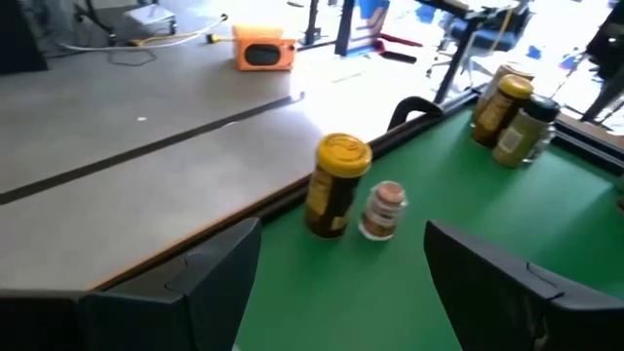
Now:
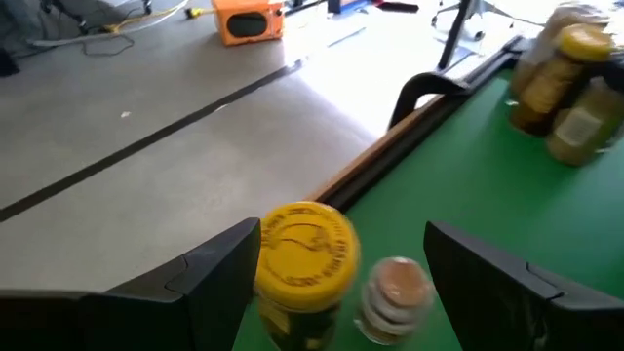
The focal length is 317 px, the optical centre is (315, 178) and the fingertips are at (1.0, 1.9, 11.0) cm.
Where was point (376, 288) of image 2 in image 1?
[375, 195]
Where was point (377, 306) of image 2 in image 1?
[375, 204]
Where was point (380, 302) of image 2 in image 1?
[377, 202]
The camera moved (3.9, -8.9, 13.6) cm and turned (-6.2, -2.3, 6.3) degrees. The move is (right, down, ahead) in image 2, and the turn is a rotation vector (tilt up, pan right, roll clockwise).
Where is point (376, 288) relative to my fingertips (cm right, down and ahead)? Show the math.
Same point in image 1: (375, 195)
Lens distortion: small
With the camera's turn undone = (375, 195) rotated by (6.2, 2.3, -6.3) degrees = (388, 153)
Shift in y = 153 − 288 = -135 px
Pixels from centre = 153 − 178 = -25 px
Depth = (focal length × move down − pixels from centre × move ahead) ÷ shift = (317 × (-8.9) − (-25) × 13.6) ÷ (-135) = (-2821.3 − (-340)) ÷ (-135) = -2481.3 ÷ (-135) = 18.4 cm
Right of the camera = (x − centre x) × depth ÷ focal length = (376 − 315) × 18.4 ÷ 317 = 3.5 cm
Down from the camera = (y − centre y) × depth ÷ focal length = (288 − 178) × 18.4 ÷ 317 = 6.4 cm
Offset = (right, down, depth) − fingertips = (3.5, 6.4, 18.4) − (1.0, 1.9, 11.0) = (2.5, 4.5, 7.4) cm
Between the fingers? no
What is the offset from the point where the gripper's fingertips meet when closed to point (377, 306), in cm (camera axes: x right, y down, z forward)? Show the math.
Same point in image 1: (375, 204)
Lens distortion: small
With the camera's turn undone = (375, 204) rotated by (6.2, 2.3, -6.3) degrees = (389, 162)
Shift in y = 162 − 306 = -144 px
Pixels from centre = 162 − 178 = -16 px
Depth = (focal length × move down − pixels from centre × move ahead) ÷ shift = (317 × (-8.9) − (-16) × 13.6) ÷ (-144) = (-2821.3 − (-217.6)) ÷ (-144) = -2603.7 ÷ (-144) = 18.1 cm
Right of the camera = (x − centre x) × depth ÷ focal length = (377 − 315) × 18.1 ÷ 317 = 3.5 cm
Down from the camera = (y − centre y) × depth ÷ focal length = (306 − 178) × 18.1 ÷ 317 = 7.3 cm
Offset = (right, down, depth) − fingertips = (3.5, 7.3, 18.1) − (1.0, 1.9, 11.0) = (2.5, 5.4, 7.1) cm
Between the fingers? no
